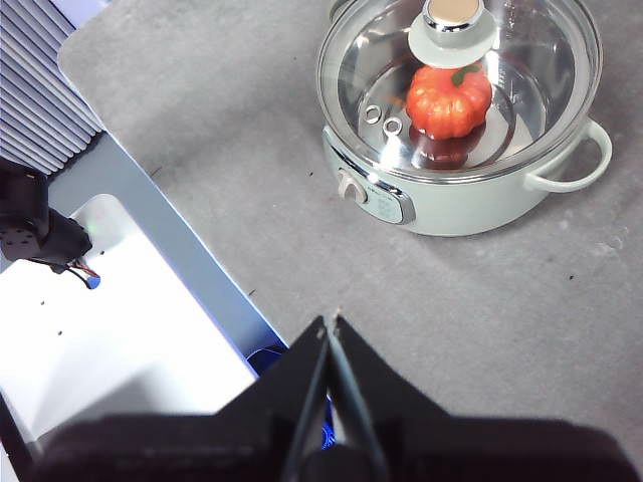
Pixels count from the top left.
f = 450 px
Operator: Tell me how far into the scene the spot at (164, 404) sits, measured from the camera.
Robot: 0.478 metres
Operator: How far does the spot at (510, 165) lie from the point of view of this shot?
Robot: 0.355 metres
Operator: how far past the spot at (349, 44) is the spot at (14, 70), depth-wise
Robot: 0.866 metres
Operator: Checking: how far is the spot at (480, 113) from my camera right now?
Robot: 0.432 metres
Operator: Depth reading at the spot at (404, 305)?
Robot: 0.469 metres
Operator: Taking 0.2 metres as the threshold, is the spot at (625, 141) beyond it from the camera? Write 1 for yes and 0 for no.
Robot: 1
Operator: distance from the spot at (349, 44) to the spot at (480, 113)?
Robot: 0.146 metres
